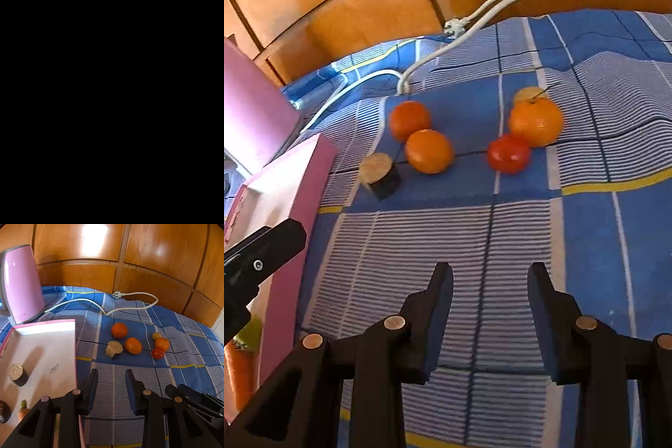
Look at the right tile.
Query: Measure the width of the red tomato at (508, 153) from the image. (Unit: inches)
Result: 1.2 inches.
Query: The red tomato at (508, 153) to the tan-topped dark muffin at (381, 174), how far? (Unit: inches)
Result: 3.9 inches.
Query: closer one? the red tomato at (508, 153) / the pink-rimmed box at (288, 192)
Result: The red tomato.
